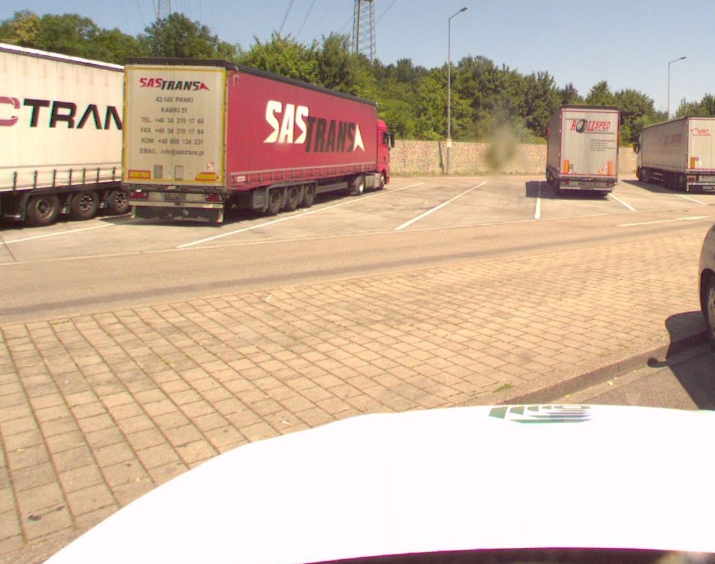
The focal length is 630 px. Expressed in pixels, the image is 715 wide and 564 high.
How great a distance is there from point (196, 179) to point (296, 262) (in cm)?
661

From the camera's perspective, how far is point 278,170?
19.1m

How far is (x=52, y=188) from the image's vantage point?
17.1m

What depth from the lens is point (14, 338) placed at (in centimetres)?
619

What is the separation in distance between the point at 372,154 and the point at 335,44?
68.2 feet

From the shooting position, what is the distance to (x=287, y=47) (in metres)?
45.0

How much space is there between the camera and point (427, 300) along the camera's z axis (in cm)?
665

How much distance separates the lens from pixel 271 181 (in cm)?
1877

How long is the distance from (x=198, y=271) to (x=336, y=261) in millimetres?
1945

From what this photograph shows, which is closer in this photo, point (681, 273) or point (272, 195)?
point (681, 273)

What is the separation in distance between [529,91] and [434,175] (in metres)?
17.3

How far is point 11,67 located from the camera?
1557 cm

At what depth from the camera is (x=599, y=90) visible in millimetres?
63281

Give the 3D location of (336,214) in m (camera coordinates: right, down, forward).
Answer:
(-0.51, -2.01, 19.73)

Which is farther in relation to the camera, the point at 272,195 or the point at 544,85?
the point at 544,85

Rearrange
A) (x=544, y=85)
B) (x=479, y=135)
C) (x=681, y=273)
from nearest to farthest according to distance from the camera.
1. (x=681, y=273)
2. (x=479, y=135)
3. (x=544, y=85)

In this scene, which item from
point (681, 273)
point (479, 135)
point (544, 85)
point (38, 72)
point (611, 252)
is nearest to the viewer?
point (681, 273)

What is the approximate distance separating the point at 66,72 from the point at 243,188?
486 cm

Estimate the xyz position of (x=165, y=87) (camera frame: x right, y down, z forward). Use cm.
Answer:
(-443, -467, 1628)

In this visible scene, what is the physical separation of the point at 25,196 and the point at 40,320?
11.2 metres

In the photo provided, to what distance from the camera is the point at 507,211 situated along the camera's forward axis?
20.5 meters

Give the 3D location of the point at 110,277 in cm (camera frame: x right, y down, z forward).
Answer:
(-326, -15, 1015)
